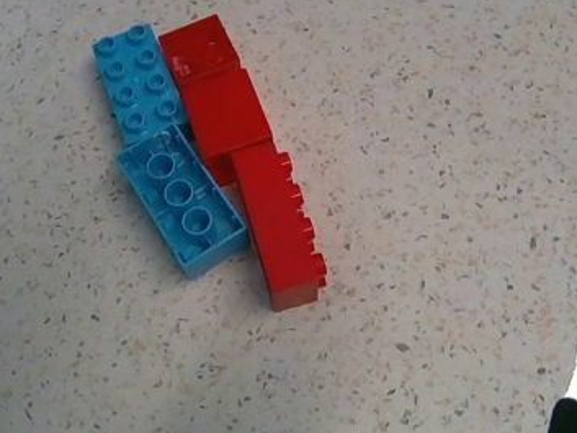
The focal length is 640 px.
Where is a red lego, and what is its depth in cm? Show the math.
Pixel: (281, 227)
Opposite edges: (259, 145), (304, 303)
Size in pixels = √((304 − 259)² + (303 − 145)²) = 164 px
True size ≈ 6.9 cm
Depth = focal length × true size / size in pixels = 640 × 6.9 / 164 = 26.9 cm
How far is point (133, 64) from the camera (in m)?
0.31
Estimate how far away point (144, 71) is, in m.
0.31
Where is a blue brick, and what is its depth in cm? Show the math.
Pixel: (190, 209)
Opposite edges: (153, 217), (213, 181)
Size in pixels = √((213 − 153)² + (217 − 181)²) = 70 px
True size ≈ 3.1 cm
Depth = focal length × true size / size in pixels = 640 × 3.1 / 70 = 28.3 cm
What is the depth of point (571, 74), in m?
0.30
